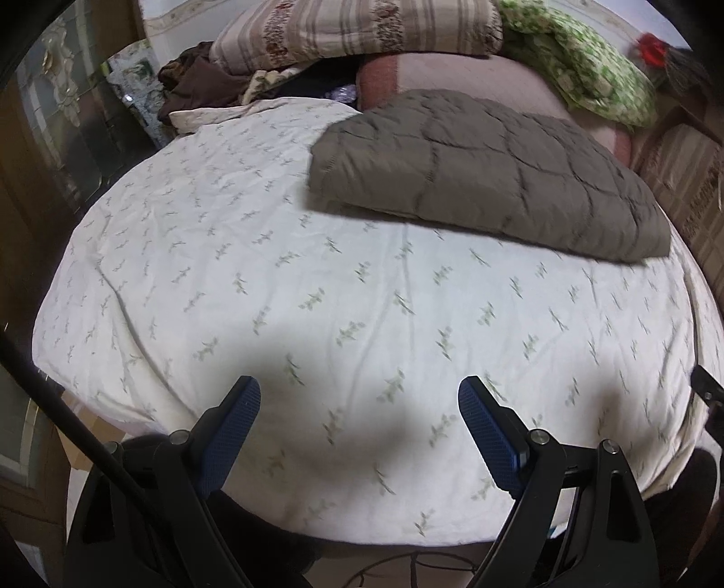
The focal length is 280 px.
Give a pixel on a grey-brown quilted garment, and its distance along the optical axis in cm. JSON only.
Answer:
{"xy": [479, 177], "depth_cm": 23.7}

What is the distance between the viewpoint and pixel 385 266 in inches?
10.44

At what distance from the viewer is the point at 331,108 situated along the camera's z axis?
1.808 ft

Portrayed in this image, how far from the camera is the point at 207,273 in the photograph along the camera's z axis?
25.6 cm

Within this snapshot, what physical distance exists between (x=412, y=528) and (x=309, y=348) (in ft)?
0.525

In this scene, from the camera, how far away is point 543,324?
0.714 ft

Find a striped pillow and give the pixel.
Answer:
(353,32)

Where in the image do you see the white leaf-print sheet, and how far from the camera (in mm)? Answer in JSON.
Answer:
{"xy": [316, 289], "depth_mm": 248}

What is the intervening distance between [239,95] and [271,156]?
0.336 metres

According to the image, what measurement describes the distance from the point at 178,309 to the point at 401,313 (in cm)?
21.1

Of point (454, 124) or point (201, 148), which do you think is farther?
point (201, 148)

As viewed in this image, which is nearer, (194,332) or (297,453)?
(297,453)

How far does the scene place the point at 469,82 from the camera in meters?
0.467

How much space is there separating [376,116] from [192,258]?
0.909 ft

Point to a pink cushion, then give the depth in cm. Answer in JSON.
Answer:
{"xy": [475, 81], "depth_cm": 46.3}

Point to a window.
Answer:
(49,118)

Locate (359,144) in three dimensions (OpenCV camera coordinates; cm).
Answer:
(0.0, -16.0, 25.1)

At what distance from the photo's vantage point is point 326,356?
209 mm

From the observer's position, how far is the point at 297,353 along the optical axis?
210 mm

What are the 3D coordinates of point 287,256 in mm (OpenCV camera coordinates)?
(-74, -46, 273)

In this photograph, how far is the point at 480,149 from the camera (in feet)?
0.786

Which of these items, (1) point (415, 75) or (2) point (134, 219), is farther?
(1) point (415, 75)
